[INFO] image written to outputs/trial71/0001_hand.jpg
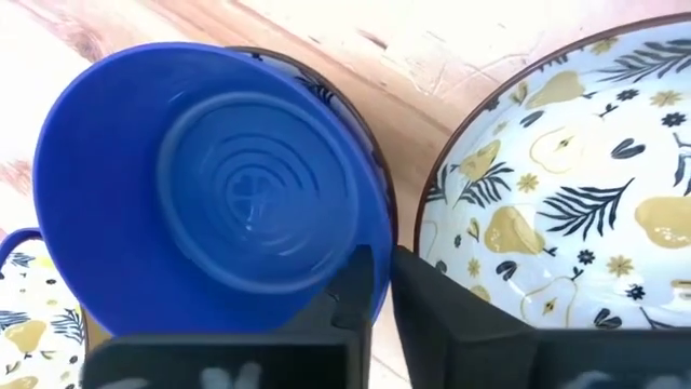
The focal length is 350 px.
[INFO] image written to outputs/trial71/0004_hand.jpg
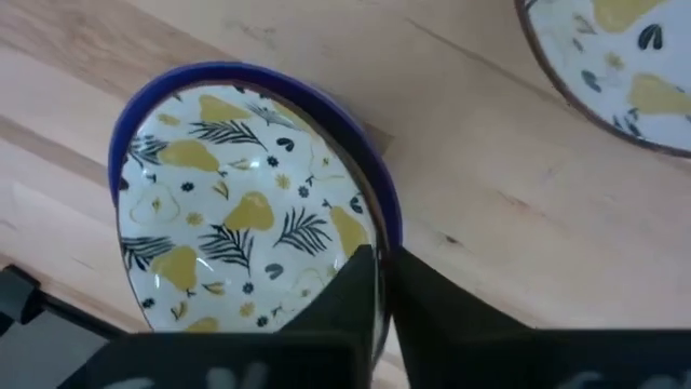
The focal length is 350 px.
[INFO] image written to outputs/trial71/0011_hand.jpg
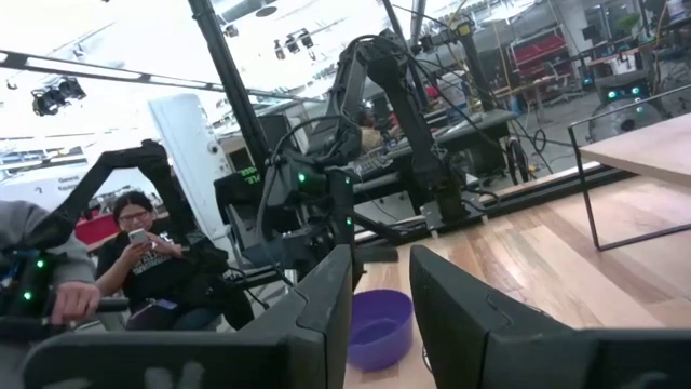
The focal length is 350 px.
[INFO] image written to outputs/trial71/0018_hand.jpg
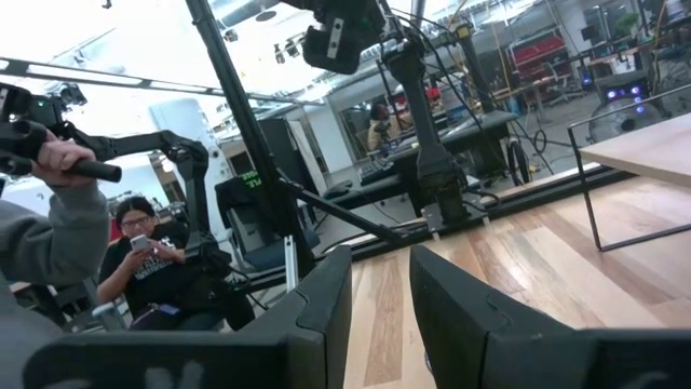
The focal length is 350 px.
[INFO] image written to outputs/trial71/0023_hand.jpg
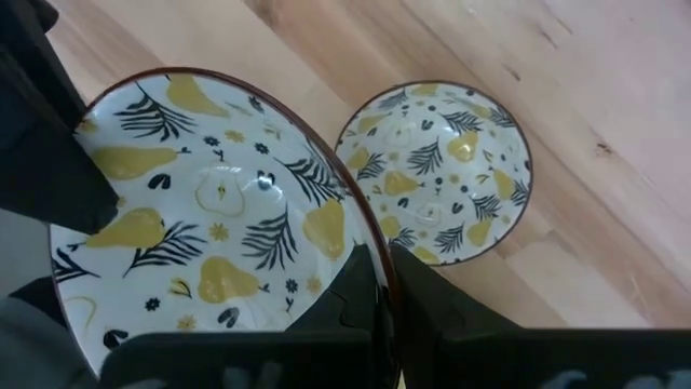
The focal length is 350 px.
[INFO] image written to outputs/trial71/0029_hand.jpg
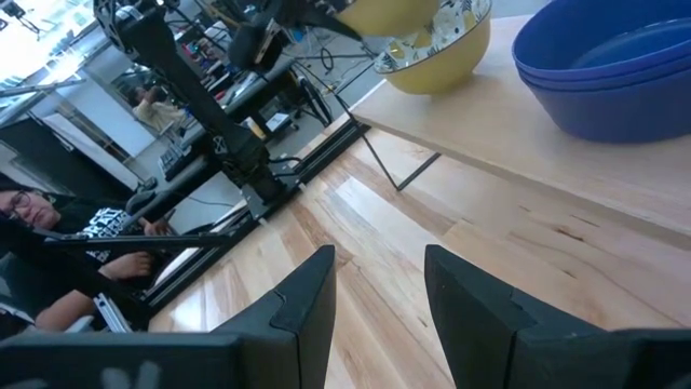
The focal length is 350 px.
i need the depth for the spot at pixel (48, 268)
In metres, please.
0.600 m.
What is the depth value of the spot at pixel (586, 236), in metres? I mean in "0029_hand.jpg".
0.320 m.
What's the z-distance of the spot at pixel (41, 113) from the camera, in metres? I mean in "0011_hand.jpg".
3.220 m.
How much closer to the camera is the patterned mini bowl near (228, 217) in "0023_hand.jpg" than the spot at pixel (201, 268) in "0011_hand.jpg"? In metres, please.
0.758 m.
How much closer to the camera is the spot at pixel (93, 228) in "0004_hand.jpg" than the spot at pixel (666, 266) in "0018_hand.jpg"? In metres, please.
0.178 m.
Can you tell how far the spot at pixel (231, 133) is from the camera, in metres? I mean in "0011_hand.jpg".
3.977 m.
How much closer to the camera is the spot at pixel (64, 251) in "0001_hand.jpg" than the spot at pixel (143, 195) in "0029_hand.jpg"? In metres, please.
1.087 m.
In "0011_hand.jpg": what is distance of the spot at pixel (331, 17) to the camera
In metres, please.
4.096 m.
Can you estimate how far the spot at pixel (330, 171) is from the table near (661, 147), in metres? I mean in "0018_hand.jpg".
4.354 m.
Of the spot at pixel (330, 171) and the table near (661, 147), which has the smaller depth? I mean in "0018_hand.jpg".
The table near (661, 147).
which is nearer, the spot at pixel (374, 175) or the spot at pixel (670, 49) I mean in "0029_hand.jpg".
The spot at pixel (670, 49).
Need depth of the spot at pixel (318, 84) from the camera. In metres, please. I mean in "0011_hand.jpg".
4.300 m.
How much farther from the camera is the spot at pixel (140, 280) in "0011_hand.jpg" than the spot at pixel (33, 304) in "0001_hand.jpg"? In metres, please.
1.363 m.
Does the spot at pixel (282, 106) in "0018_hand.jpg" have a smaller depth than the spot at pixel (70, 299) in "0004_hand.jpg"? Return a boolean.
False
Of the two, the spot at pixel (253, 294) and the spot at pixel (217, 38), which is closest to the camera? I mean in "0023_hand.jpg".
The spot at pixel (253, 294).
